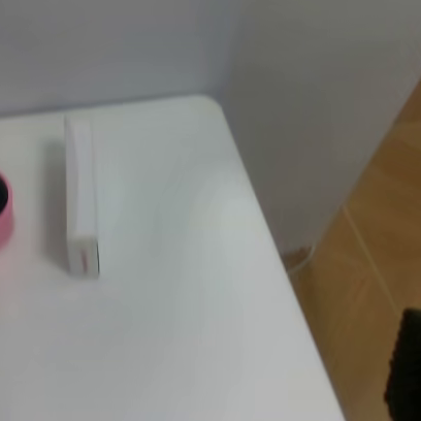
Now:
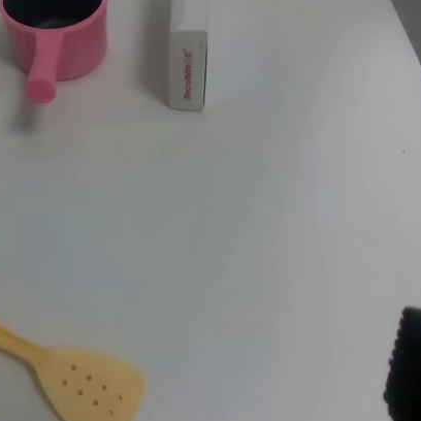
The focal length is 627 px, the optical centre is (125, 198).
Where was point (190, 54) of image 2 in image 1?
[85, 251]
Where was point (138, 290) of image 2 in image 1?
out of view
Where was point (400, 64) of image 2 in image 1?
[251, 218]
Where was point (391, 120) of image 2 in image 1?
[245, 275]
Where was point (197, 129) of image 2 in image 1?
[95, 297]
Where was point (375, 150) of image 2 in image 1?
[233, 305]
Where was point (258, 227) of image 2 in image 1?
[148, 389]
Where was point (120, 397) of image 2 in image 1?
out of view
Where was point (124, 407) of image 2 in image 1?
out of view
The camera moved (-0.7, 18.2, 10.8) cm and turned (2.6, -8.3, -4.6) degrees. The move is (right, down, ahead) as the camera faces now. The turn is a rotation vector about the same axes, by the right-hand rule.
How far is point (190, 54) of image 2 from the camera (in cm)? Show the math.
In image 1: (85, 251)
Lens distortion: small
Corrected for the turn = (85, 251) rotated by (-2.6, 8.3, 4.6) degrees = (171, 280)
Parallax in y = 280 - 54 = 226 px
Pixels from centre = 280 - 198 = 82 px
Depth = (focal length · move down - pixels from centre · move ahead) / parallax = (627 · 18.2 - 82 · 10.8) / 226 = (11411.4 - 885.6) / 226 = 10525.8 / 226 = 46.6 cm
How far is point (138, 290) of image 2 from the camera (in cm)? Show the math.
In image 1: out of view, so can't triangulate
Depth ≈ 41.6 cm
